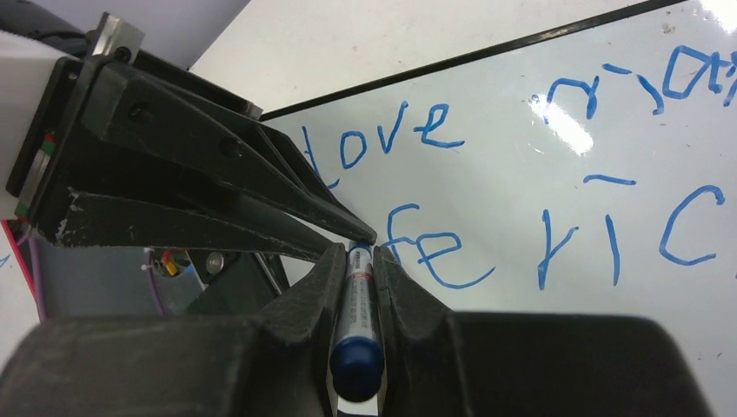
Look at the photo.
distance camera the spot at pixel [330, 367] 3.0 inches
Is the gap between the camera and the spot at pixel [527, 189] smaller than 4.5 inches? Answer yes or no. No
I want to know how far the spot at pixel [376, 261] is from the camera. 4.7 inches
Please verify whether the lens is less than 30 inches from the spot at pixel [413, 57]. Answer yes or no. Yes
I want the one farther from the camera, the spot at pixel [478, 122] or the spot at pixel [168, 221]. The spot at pixel [478, 122]
Depth estimate for the spot at pixel [86, 123], please. 4.4 inches
What distance separates the spot at pixel [413, 57] from the spot at pixel [168, 221]? 15.4 inches
